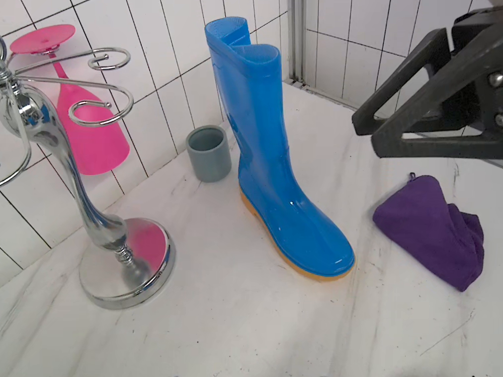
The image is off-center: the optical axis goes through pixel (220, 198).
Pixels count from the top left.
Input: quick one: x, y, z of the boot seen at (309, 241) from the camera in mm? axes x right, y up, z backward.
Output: [105, -49, -457]
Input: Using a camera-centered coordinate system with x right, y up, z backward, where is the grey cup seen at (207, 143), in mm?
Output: [-46, 101, -612]
